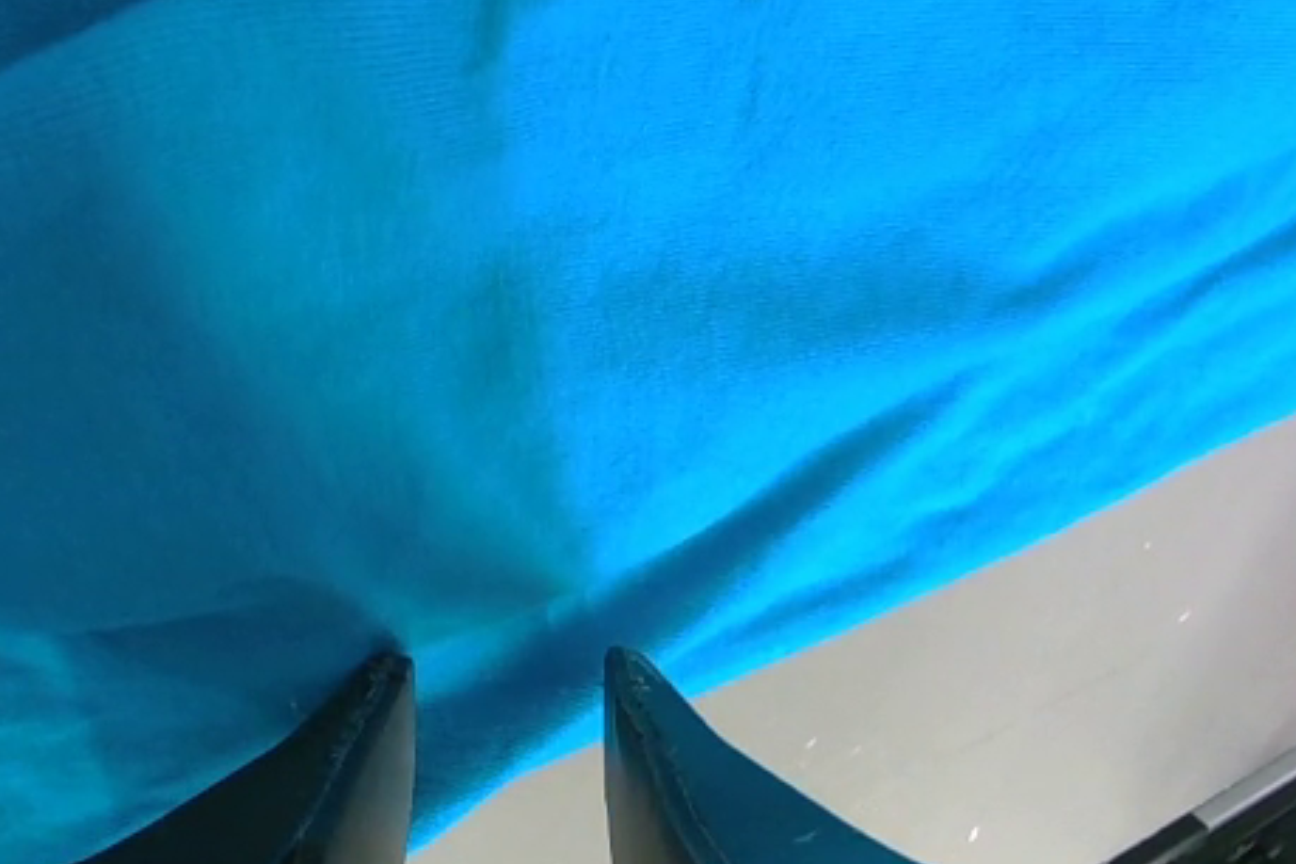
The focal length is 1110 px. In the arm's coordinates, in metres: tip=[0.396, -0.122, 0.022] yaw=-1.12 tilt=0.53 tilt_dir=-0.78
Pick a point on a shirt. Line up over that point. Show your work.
Shirt: at (427, 280)
Going straight down, the gripper lands at: (473, 638)
Gap right in the picture ≈ -0.004 m
Gap up in the picture ≈ 0.056 m
Picture right, in the arm's axes = (cos(yaw), sin(yaw)) = (cos(-1.12), sin(-1.12)) = (0.436, -0.900)
Picture up, in the arm's axes = (-sin(yaw), cos(yaw)) = (0.900, 0.436)
Move = gap right × picture right + gap up × picture up = -0.004 × (0.436, -0.900) + 0.056 × (0.900, 0.436) = (0.049, 0.028) m
Target = tip + move = (0.396, -0.122) + (0.049, 0.028) = (0.445, -0.094) m
Length of the move = √(0.049² + 0.028²) = 0.056 m
Lined up before the move (within 0.02 m)? 0.056 ≥ 0.02, so no
